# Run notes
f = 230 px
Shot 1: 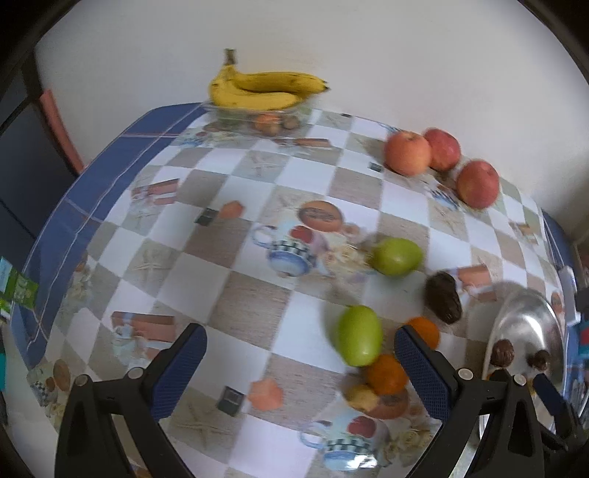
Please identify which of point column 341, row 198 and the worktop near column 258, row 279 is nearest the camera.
the worktop near column 258, row 279
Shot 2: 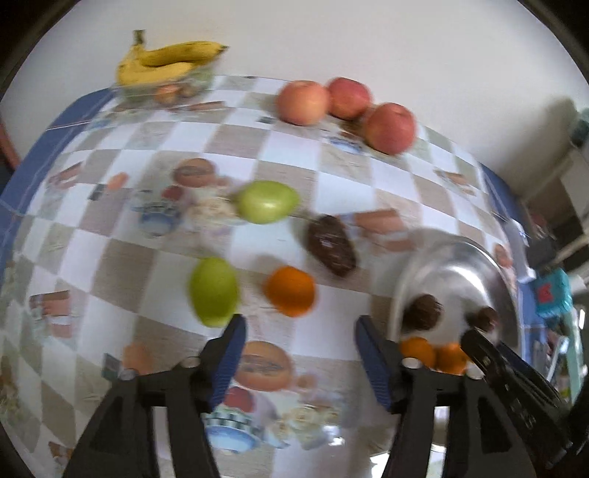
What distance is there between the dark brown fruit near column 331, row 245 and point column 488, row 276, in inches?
8.8 inches
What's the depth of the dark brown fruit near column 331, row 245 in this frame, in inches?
7.0 inches
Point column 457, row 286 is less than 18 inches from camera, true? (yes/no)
yes
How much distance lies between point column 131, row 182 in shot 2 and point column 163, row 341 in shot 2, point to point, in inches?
7.1 inches
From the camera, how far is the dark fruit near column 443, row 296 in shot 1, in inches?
7.1 inches
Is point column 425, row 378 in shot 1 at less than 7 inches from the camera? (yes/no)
yes
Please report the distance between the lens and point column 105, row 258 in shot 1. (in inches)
8.7 inches
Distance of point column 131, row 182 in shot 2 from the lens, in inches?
7.7 inches
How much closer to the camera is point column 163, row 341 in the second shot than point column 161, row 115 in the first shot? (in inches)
10.6 inches
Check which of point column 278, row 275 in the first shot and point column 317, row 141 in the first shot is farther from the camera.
point column 317, row 141 in the first shot
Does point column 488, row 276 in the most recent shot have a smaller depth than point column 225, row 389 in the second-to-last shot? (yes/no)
no
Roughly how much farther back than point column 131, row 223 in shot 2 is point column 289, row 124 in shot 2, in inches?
3.6 inches
